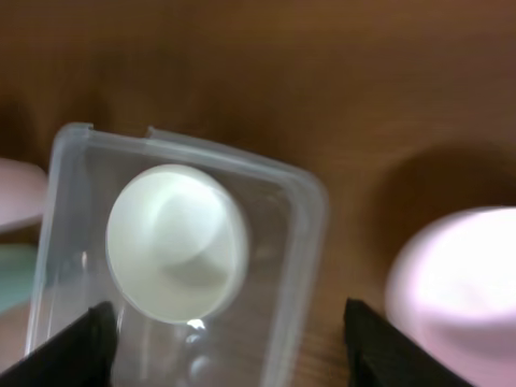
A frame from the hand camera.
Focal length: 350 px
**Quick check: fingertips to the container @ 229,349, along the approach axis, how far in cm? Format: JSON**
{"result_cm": 15.5}

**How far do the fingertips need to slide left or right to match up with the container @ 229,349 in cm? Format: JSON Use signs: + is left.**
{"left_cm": -0.5}

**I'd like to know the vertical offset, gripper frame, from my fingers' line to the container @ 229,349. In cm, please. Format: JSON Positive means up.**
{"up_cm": -18.9}

